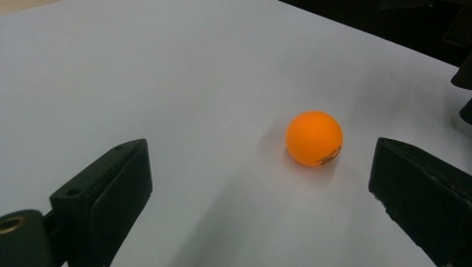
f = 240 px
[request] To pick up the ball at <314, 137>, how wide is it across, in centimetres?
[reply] 3.9cm.
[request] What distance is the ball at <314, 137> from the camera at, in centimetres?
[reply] 16.0cm.
